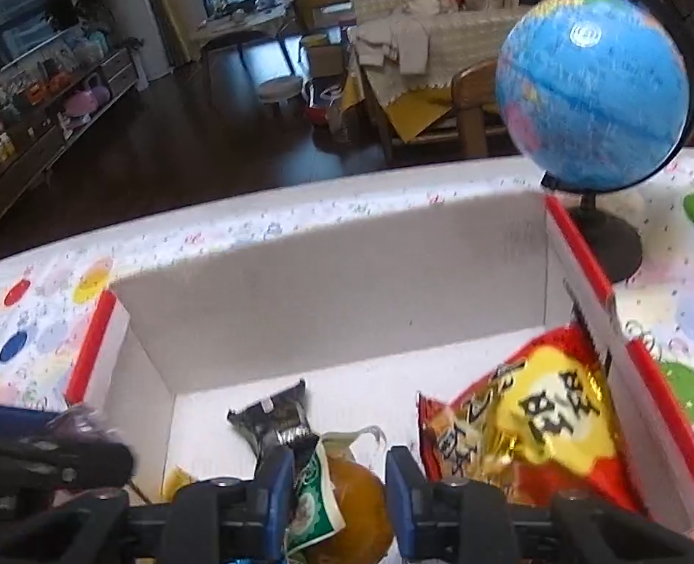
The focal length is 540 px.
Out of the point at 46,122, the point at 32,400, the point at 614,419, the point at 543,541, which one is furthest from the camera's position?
the point at 46,122

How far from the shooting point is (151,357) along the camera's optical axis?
35.7 cm

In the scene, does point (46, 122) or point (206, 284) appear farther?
point (46, 122)

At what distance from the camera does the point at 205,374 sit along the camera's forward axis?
37.0 cm

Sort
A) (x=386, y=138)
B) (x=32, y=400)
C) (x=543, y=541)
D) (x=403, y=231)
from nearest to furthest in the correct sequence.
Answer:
(x=543, y=541)
(x=403, y=231)
(x=32, y=400)
(x=386, y=138)

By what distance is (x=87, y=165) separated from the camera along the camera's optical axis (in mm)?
3068

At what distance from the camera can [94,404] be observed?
0.264 meters

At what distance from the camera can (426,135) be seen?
201.6 centimetres

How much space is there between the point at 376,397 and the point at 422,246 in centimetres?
10.2

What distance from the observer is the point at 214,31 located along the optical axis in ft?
10.472

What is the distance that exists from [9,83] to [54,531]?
12.452 ft

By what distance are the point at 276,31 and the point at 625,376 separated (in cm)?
339.5

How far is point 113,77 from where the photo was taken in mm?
3746

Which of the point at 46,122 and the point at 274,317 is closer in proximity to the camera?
the point at 274,317

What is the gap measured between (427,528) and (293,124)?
111.52 inches

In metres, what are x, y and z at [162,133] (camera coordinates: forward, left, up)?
(3.159, 1.132, 0.935)

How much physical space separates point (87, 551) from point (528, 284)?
318mm

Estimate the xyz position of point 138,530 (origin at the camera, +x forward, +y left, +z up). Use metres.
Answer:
(0.081, 0.036, -0.042)

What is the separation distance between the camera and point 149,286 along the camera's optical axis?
32.4 centimetres

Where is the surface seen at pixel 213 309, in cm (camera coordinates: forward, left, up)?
(33.9, 8.5, -1.7)

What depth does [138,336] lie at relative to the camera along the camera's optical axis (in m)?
0.345

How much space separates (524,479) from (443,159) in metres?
1.955

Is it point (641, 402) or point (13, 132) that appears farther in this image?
point (13, 132)
